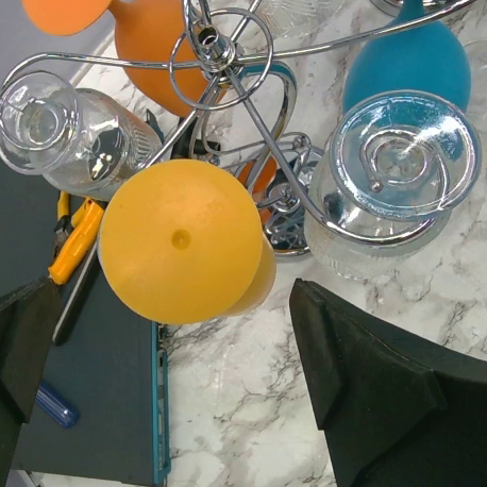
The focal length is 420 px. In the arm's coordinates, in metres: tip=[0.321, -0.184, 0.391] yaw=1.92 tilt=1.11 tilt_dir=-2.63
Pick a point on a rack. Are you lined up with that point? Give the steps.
Rack: at (222, 62)
Going straight down, the gripper lands at: (203, 296)
Gap right in the image ≈ 0.011 m
Gap up in the image ≈ 0.117 m
Image right, in the arm's axes = (cos(yaw), sin(yaw)) = (cos(1.92), sin(1.92)) = (-0.342, 0.940)
Image up, in the arm's axes = (-sin(yaw), cos(yaw)) = (-0.940, -0.342)
Move = gap right * image right + gap up * image up = 0.011 * (-0.342, 0.940) + 0.117 * (-0.940, -0.342) = (-0.114, -0.030) m
Target = tip + move = (0.321, -0.184) + (-0.114, -0.030) = (0.207, -0.214) m
Length of the move = sqrt((-0.114)^2 + (-0.030)^2) = 0.118 m
Lined up (within 0.02 m)? 0.118 >= 0.02, so no
